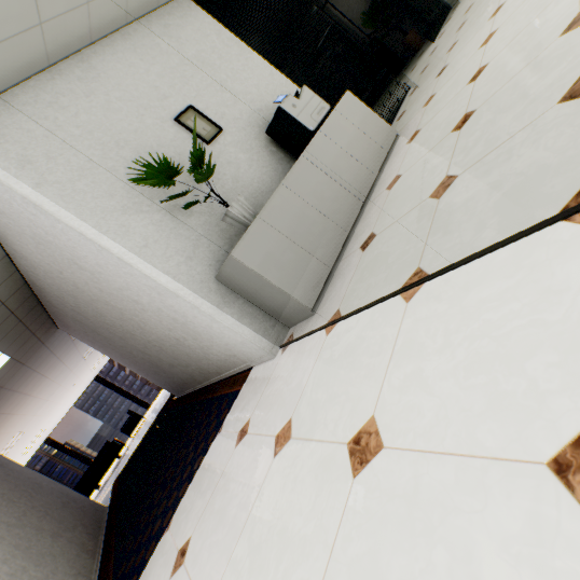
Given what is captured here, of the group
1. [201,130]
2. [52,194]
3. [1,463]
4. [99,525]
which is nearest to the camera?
[52,194]

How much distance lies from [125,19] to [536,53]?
3686 millimetres

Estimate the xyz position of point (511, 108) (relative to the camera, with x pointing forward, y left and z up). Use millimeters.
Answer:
(1777, -1200, 985)

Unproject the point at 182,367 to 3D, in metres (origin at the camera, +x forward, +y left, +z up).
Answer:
(5.14, 1.55, -1.10)

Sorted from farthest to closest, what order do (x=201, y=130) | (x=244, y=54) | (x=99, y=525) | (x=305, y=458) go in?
(x=99, y=525), (x=244, y=54), (x=201, y=130), (x=305, y=458)

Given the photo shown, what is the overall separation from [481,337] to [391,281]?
2.65 ft

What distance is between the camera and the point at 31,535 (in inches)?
162

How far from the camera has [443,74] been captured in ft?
12.5

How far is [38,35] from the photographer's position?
2.67 m

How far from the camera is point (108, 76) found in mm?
3180

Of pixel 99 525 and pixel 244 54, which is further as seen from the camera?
pixel 99 525

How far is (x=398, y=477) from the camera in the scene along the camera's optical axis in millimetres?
1035

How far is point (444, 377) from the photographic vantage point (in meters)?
1.09

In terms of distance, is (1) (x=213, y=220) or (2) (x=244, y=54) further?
(2) (x=244, y=54)

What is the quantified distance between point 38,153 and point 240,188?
5.38 ft

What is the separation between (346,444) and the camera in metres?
1.35

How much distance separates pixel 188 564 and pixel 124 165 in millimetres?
2902

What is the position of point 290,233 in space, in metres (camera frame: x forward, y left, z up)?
(2.83, -0.01, 0.47)

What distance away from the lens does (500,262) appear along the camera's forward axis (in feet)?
3.82

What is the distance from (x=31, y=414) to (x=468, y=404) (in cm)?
1300

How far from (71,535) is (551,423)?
19.6ft

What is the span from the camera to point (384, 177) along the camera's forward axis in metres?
3.39

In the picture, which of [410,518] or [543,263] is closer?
[410,518]
